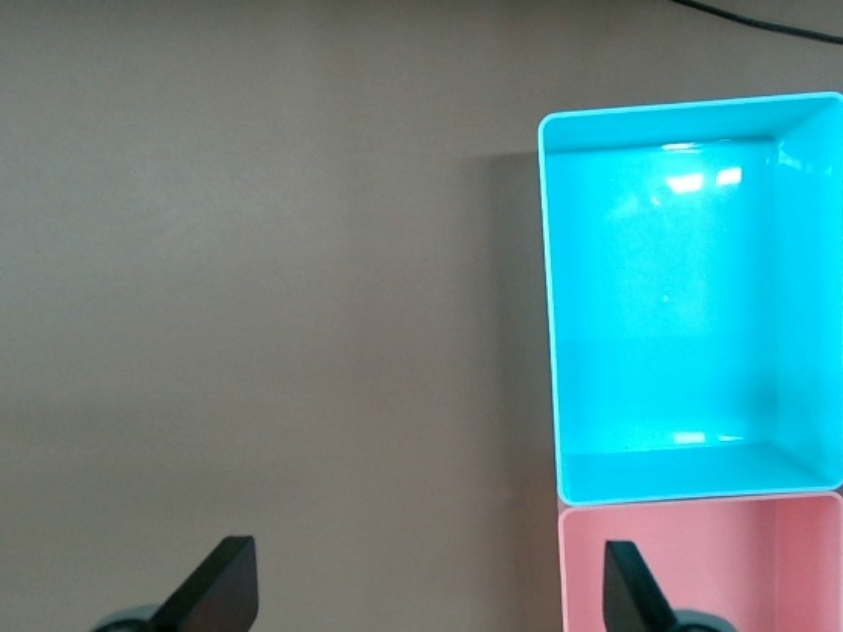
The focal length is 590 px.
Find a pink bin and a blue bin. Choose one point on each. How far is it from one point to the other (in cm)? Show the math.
Pink bin: pixel (758, 562), depth ≈ 60.1 cm
Blue bin: pixel (696, 218), depth ≈ 56.6 cm
Gap across the image ≈ 35.3 cm
Depth gap = 60.1 − 56.6 = 3.5 cm
Distance = √(gap across the image² + depth gap²) = √(35.3² + 3.5²) = 35.5 cm
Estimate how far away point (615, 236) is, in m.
0.570
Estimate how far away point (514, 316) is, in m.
0.581
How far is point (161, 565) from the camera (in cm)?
62.2
